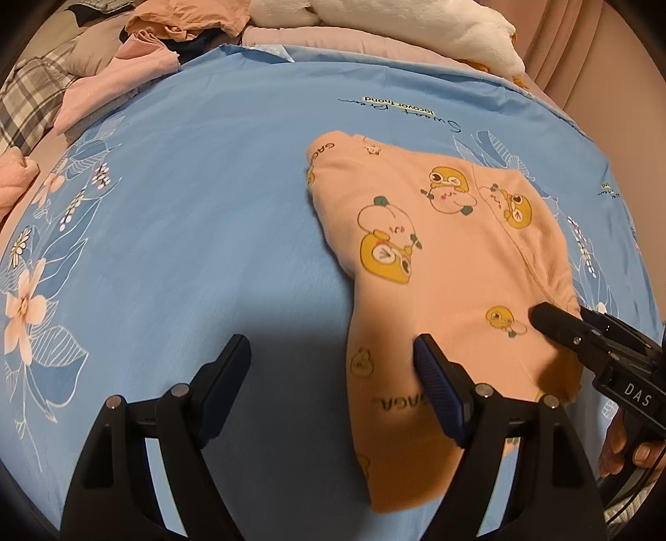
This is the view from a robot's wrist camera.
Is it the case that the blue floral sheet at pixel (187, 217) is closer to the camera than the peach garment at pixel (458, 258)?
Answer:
no
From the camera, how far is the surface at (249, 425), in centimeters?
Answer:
10.3 centimeters
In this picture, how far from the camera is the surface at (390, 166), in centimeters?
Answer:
15.3 centimeters
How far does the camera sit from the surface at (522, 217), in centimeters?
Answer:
14.3 centimeters
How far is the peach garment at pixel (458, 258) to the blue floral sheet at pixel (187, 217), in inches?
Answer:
7.2 inches
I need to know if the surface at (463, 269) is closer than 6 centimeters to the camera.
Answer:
no
